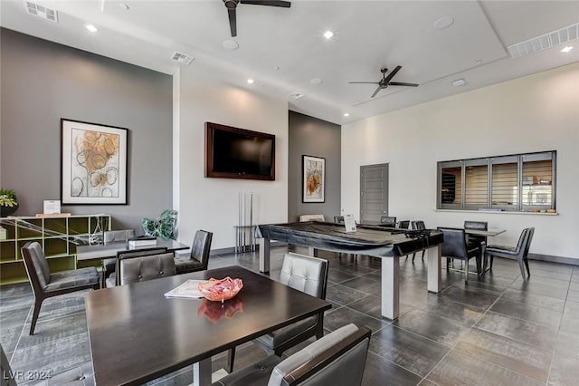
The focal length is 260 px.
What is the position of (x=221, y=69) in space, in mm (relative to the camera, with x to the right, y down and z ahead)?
(-1489, -2692, 5645)

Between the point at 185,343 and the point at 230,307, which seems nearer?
the point at 185,343

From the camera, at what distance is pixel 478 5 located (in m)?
3.71

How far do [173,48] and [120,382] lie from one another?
5410 mm

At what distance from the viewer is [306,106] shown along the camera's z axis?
7953 mm

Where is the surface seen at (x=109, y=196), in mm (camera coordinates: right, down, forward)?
(-3522, 62, 5078)

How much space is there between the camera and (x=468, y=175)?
6.79m

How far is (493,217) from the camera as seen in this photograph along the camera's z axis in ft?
20.7

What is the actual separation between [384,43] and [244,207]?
464cm

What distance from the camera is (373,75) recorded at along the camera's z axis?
5895 millimetres

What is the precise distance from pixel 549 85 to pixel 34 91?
10066 millimetres

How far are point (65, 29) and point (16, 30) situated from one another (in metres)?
0.82

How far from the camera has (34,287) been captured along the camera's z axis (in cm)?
261

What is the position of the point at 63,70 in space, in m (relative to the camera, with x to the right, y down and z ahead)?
(-4.08, -2.22, 4.68)

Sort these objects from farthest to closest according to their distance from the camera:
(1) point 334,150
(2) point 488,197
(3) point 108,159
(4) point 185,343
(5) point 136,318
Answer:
(1) point 334,150, (2) point 488,197, (3) point 108,159, (5) point 136,318, (4) point 185,343

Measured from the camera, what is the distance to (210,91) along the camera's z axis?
6.07 meters

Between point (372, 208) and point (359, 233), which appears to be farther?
point (372, 208)

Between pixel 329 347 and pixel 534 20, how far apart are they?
5.83 metres

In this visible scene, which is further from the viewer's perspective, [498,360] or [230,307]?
[498,360]

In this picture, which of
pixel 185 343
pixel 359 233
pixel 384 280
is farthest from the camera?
pixel 359 233

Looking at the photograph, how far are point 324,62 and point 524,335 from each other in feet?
17.2

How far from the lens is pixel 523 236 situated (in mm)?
4379

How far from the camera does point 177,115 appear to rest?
5.67 meters
